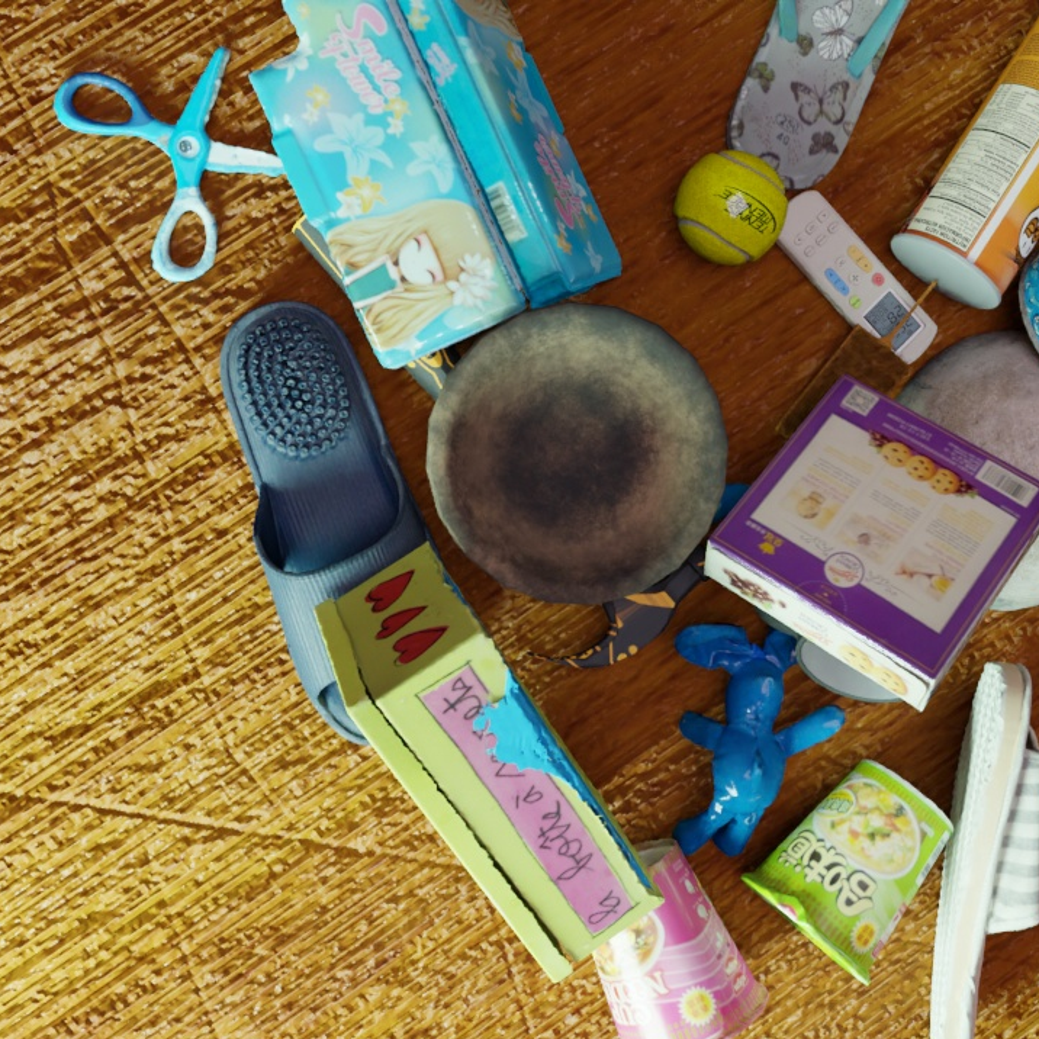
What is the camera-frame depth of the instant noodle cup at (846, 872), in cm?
82.0
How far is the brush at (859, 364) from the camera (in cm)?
81.6
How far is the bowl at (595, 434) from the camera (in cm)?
73.5
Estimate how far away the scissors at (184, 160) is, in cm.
75.3
